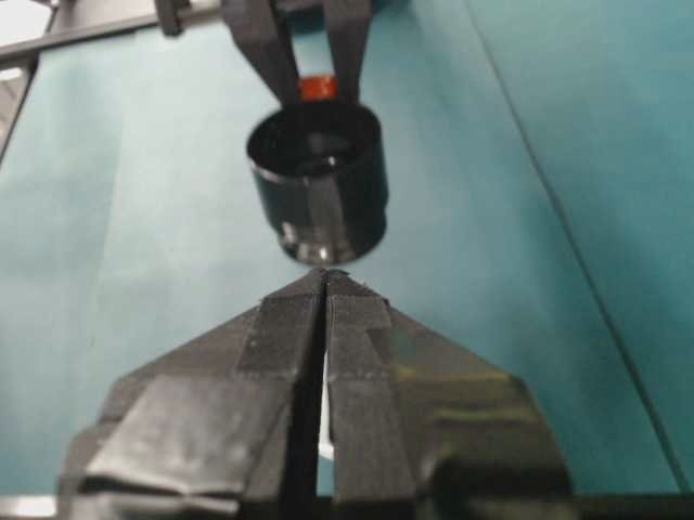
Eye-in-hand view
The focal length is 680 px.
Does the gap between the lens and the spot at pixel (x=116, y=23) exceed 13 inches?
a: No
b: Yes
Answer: b
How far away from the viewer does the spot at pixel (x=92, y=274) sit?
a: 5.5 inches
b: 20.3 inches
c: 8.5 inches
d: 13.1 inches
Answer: b
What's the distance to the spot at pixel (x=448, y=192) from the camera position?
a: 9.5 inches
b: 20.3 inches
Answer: b
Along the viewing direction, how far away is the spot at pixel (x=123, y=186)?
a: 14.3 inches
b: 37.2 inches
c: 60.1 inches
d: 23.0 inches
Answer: d
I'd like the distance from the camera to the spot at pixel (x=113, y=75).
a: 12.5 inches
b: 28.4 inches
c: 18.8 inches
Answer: b
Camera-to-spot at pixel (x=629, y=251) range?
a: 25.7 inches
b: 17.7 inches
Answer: b
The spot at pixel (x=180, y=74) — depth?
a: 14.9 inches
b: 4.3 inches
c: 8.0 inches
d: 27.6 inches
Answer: d
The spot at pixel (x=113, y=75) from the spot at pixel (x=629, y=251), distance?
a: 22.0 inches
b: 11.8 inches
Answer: a
